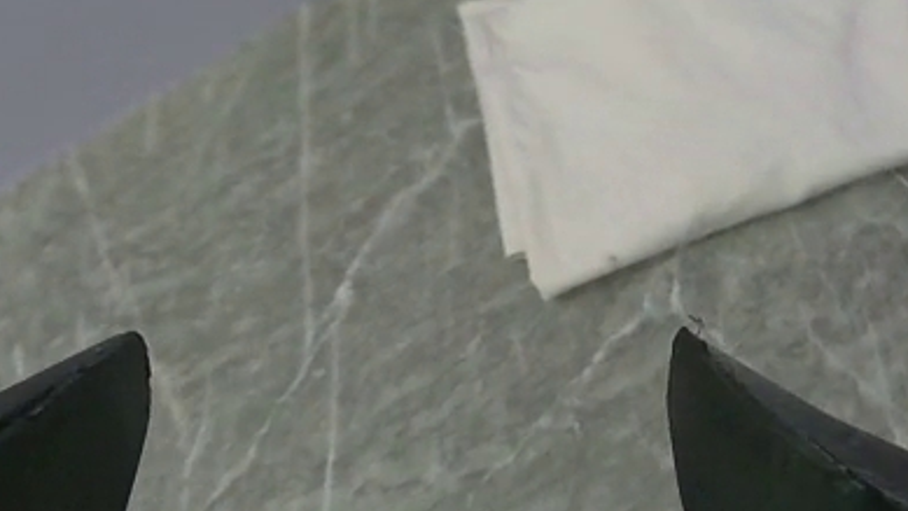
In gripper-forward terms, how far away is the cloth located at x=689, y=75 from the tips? 13.7 inches
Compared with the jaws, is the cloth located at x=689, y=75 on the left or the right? Right
